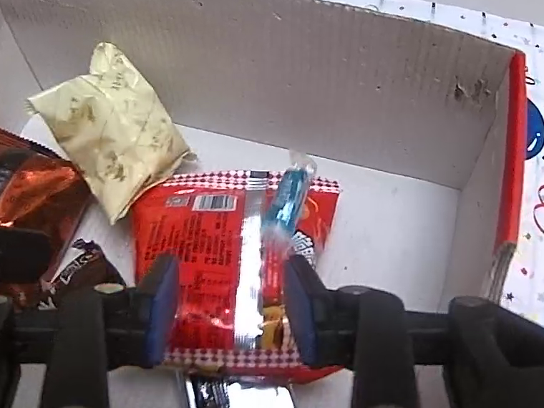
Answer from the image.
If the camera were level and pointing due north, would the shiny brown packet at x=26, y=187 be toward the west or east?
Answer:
west
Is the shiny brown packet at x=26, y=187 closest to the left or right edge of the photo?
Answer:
left
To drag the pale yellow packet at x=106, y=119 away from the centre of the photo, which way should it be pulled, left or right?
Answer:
left
